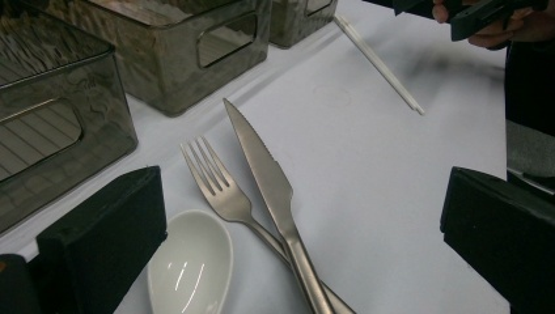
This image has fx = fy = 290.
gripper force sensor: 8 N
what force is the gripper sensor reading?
8 N
For this photo, is the spot at pixel (35, 179) or the spot at pixel (295, 73) closer to the camera?
spot at pixel (35, 179)
How much more distant than the white spoon seen at (190, 266) is the spot at pixel (326, 152) (millimeters)? No need to be exact. Just the number.
77
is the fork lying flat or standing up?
lying flat
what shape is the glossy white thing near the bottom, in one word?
oval
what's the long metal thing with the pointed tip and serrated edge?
it's a table knife.
How far away does the spot at pixel (326, 113) sit from the point where this was shot (millimeters)? No need to be exact. Just the number.
273
